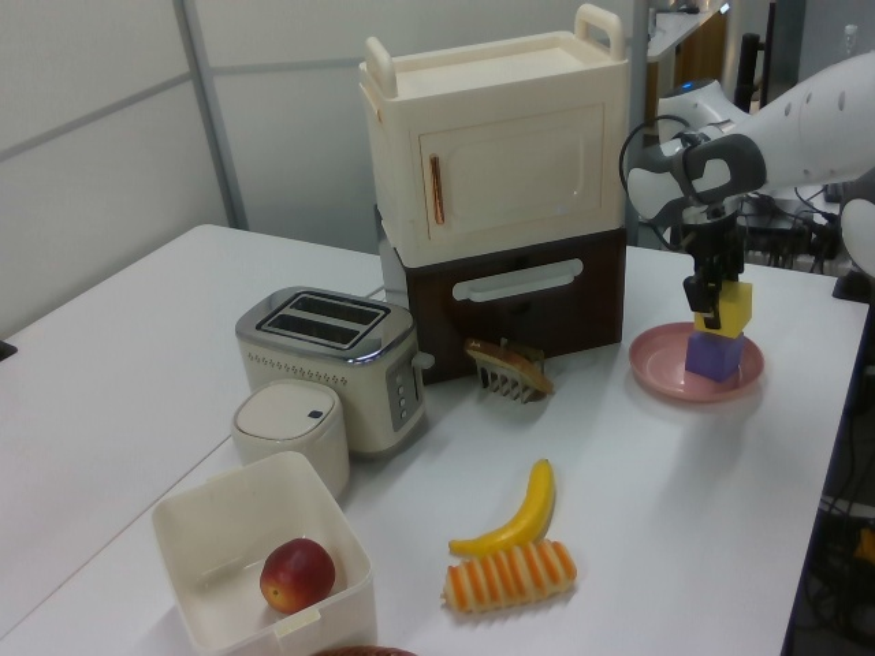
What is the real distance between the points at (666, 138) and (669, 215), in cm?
14.8
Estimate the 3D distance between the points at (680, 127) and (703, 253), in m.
0.188
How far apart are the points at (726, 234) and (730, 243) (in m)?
0.017
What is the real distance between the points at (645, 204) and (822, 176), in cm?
24.9
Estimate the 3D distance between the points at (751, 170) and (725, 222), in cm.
31.8
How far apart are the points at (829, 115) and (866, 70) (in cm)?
4.5
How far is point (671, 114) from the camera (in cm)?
106.1
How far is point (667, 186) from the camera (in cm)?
95.9
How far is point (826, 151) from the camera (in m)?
0.740
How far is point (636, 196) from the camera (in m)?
1.019
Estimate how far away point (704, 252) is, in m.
1.154
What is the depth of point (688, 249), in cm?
117.5
